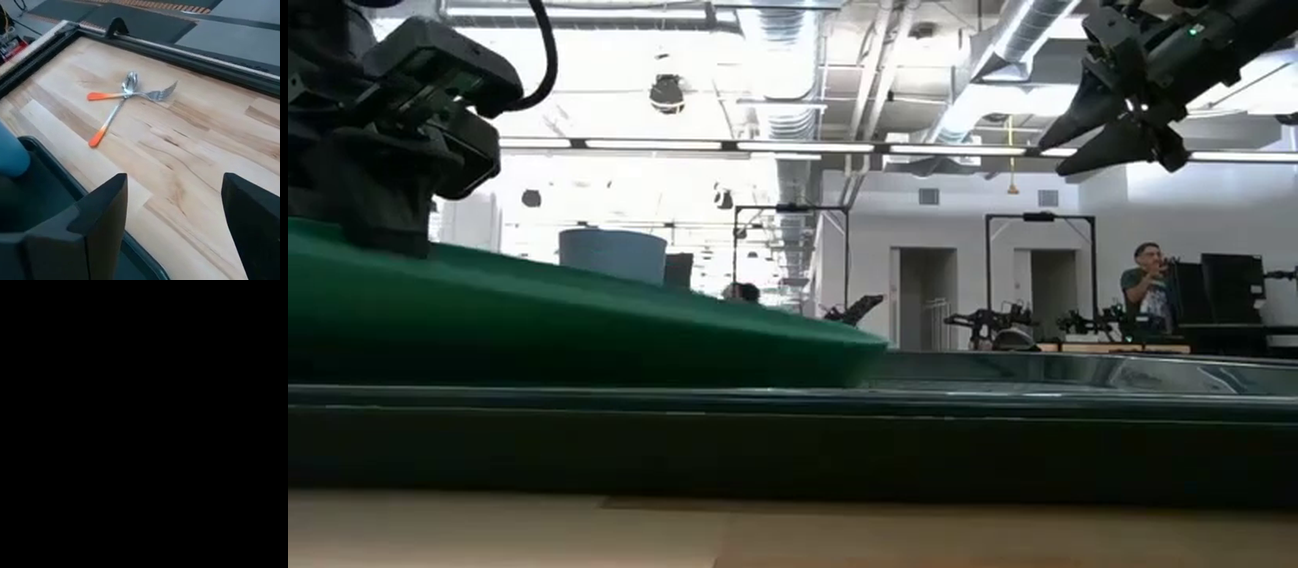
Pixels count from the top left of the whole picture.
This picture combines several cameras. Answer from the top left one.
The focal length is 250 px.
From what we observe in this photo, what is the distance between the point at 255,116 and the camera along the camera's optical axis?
36.7cm

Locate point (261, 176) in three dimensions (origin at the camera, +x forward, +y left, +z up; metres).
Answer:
(0.311, -0.152, -0.045)

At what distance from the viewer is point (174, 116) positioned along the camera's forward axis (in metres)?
0.42

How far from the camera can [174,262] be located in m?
0.29

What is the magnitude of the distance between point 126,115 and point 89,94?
12.3 centimetres

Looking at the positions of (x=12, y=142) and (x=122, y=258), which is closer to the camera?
(x=122, y=258)

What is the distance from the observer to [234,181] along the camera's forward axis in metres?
0.09

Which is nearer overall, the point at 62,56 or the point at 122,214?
the point at 122,214

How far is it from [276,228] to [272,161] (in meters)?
0.28

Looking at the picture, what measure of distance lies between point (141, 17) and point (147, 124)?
2380 millimetres

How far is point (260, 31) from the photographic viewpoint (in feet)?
5.83

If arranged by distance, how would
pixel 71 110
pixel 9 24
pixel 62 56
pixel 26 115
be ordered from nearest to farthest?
pixel 71 110 < pixel 26 115 < pixel 62 56 < pixel 9 24

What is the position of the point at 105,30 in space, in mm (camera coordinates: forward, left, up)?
(667, 89, 283)

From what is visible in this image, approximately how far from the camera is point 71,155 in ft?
1.48

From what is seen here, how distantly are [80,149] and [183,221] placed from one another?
0.23 metres

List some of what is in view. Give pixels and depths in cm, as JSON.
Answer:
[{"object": "fork", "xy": [152, 93], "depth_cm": 47.3}]

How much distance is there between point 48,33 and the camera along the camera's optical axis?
79.4 cm

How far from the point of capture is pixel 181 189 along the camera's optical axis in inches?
13.32
